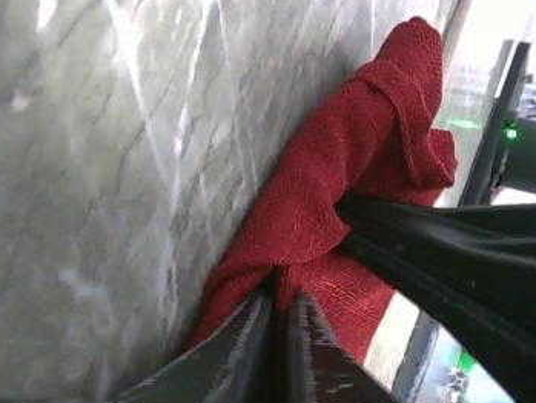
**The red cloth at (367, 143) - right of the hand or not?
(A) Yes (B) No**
(A) Yes

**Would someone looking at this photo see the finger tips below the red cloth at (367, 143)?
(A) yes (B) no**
(A) yes

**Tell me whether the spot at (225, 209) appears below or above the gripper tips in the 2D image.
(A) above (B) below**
(A) above

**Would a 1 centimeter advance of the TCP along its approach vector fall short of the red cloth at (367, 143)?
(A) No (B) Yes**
(B) Yes

